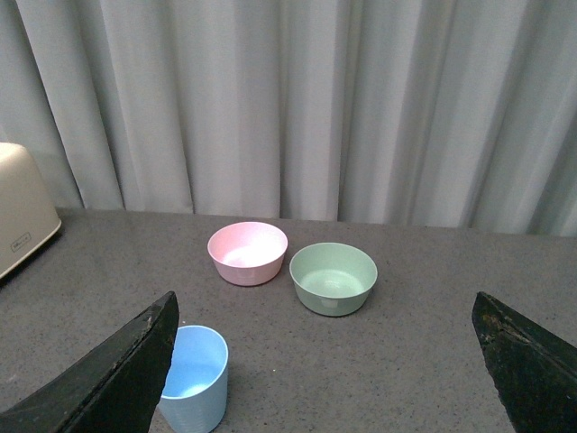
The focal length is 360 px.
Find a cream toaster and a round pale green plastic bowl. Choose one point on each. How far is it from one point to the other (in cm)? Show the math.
Cream toaster: at (29, 216), depth ≈ 56.0 cm
Round pale green plastic bowl: at (334, 275), depth ≈ 53.8 cm
Difference across the image ≈ 48.5 cm
Depth difference = 56.0 - 53.8 = 2.2 cm
Total distance = √(difference across the image² + depth difference²) = √(48.5² + 2.2²) = 48.5 cm
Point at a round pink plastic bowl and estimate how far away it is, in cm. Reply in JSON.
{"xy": [247, 250], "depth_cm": 59.4}
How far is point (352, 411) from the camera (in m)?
0.361
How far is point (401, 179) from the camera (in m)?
0.671
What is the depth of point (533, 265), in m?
0.574
